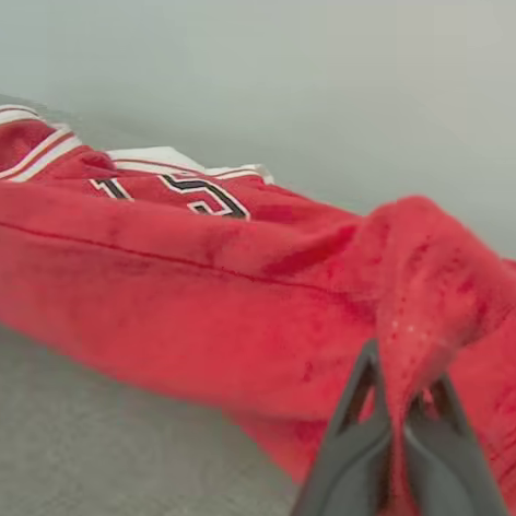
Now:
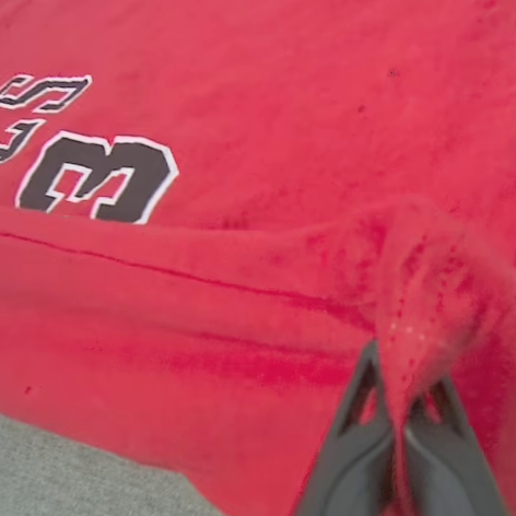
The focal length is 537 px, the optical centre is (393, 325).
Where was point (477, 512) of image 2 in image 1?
on the gripper
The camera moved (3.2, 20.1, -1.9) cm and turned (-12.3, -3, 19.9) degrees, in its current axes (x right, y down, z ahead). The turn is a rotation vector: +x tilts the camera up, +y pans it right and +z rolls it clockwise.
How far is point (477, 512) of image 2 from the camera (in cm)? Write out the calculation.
Match in image 1: it moves with the camera, so can't triangulate
Depth by eye ≈ 6.5 cm
